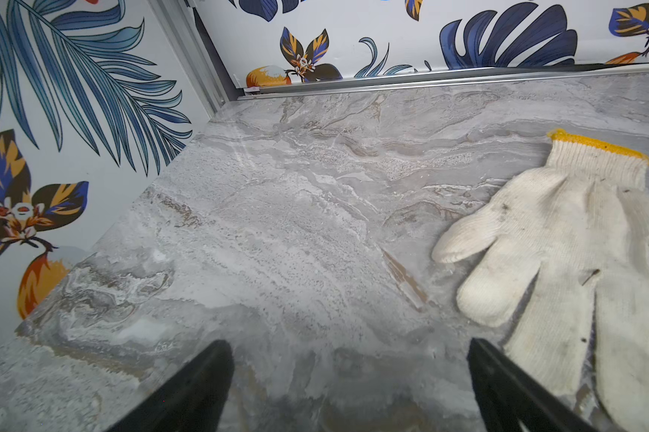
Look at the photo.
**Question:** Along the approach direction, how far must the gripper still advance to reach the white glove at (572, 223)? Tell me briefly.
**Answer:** The white glove at (572, 223): 9.3 cm.

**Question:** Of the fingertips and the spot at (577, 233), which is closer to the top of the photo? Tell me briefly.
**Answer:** The spot at (577, 233) is closer to the top edge than the fingertips.

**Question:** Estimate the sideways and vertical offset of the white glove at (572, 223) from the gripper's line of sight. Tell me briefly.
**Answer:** Move 15.6 cm to the right and 0.2 cm up.

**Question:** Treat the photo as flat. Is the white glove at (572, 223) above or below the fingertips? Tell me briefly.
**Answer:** In the photo, the white glove at (572, 223) is above the fingertips.

